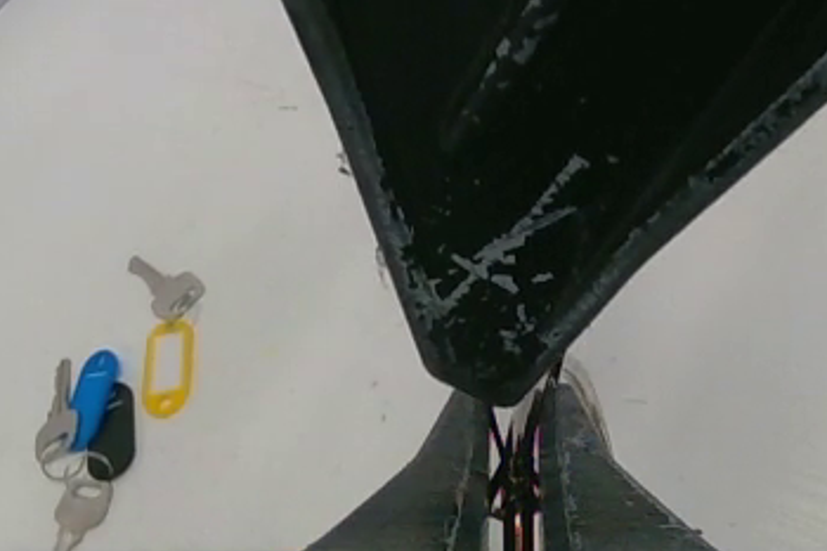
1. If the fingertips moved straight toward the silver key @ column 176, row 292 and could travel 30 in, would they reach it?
Yes
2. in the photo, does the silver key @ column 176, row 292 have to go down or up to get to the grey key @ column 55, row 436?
Down
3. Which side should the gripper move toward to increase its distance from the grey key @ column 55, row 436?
Right
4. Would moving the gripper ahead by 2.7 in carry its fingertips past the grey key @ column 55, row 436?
No
